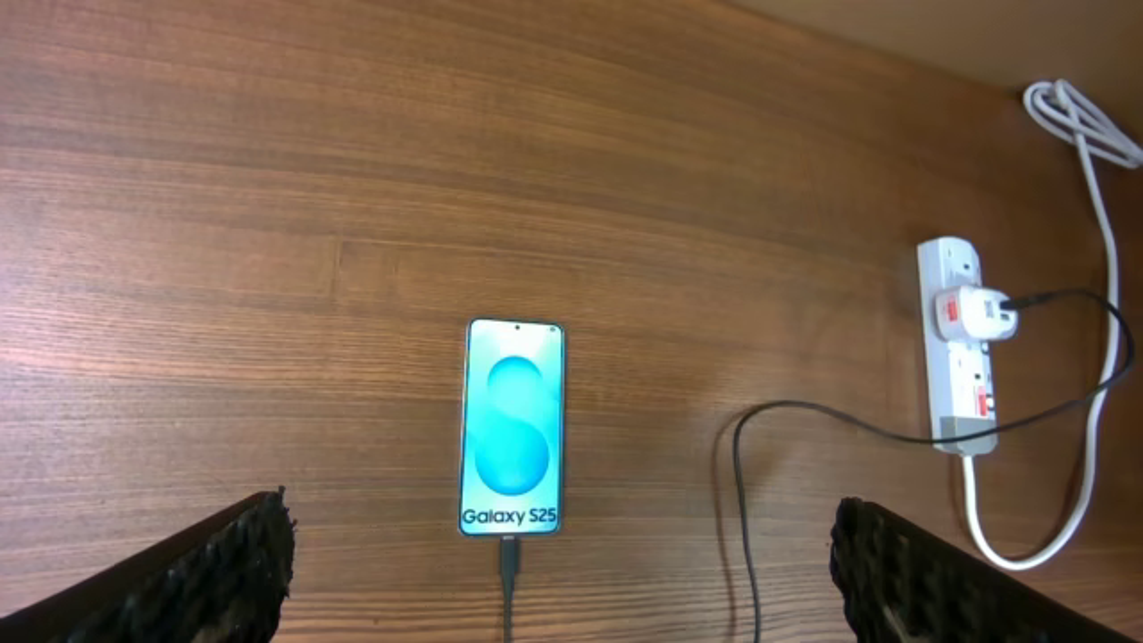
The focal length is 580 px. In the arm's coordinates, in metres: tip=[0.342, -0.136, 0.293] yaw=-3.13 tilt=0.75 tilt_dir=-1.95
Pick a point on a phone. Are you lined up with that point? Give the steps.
Phone: pixel (513, 365)
Going straight down, the gripper lands at: (414, 471)
Gap right in the picture ≈ 0.063 m
Gap up in the picture ≈ 0.073 m
Picture right, in the arm's axes = (cos(yaw), sin(yaw)) = (cos(-3.13), sin(-3.13)) = (-1.000, -0.012)
Picture up, in the arm's axes = (-sin(yaw), cos(yaw)) = (0.012, -1.000)
Move = gap right * picture right + gap up * picture up = 0.063 * (-1.000, -0.012) + 0.073 * (0.012, -1.000) = (-0.062, -0.074) m
New position = tip + move = (0.342, -0.136) + (-0.062, -0.074) = (0.280, -0.210) m
Distance to move = sqrt((-0.062)^2 + (-0.074)^2) = 0.097 m
Lined up (within 0.02 m)? 0.097 >= 0.02, so no
